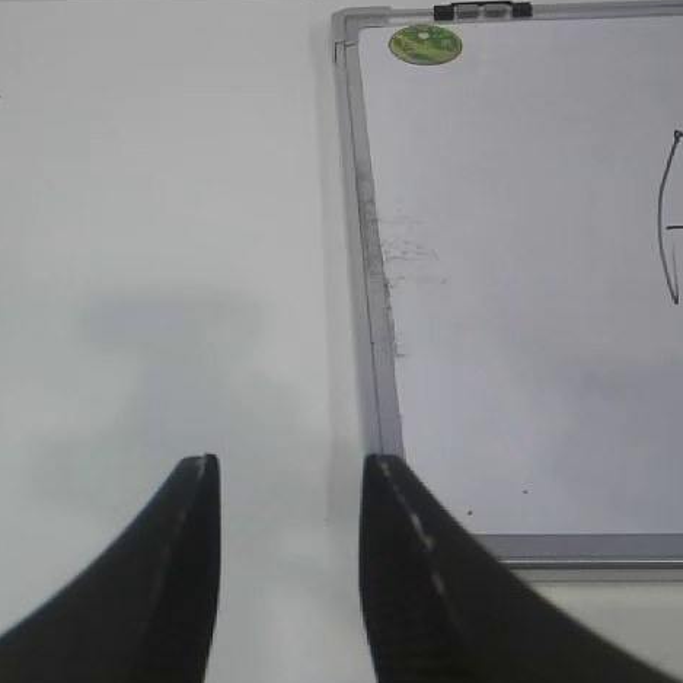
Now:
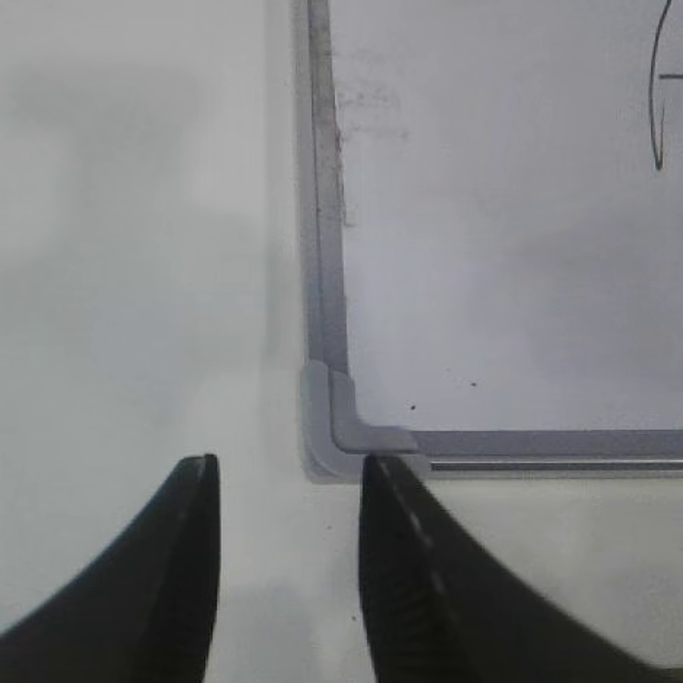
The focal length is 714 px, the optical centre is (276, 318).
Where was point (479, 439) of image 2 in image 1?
[534, 541]
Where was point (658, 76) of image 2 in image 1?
[666, 227]
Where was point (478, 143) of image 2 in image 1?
[509, 286]
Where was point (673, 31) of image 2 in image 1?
[674, 192]
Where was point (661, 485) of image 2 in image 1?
out of view
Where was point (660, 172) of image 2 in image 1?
[678, 308]
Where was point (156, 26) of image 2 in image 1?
[232, 206]
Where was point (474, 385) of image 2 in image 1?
[524, 492]
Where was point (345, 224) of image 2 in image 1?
[397, 355]
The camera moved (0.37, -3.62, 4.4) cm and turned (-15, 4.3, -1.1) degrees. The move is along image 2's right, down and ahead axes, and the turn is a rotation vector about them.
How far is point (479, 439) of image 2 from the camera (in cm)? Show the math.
Same point in image 1: (534, 541)
Lens distortion: small
With the camera's turn undone = (534, 541) rotated by (15, -4.3, 1.1) degrees = (462, 348)
Parallax in y = 348 − 439 = -91 px
Pixels from centre = 348 − 318 = 30 px
Depth = (focal length × move down − pixels from centre × move ahead) / parallax = (714 × (-3.62) − 30 × 4.4) / (-91) = (-2584.68 − 132) / (-91) = -2716.68 / (-91) = 29.9 cm
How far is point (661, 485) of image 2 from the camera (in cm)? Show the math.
Same point in image 1: out of view, so can't triangulate
Estimated depth ≈ 29.5 cm
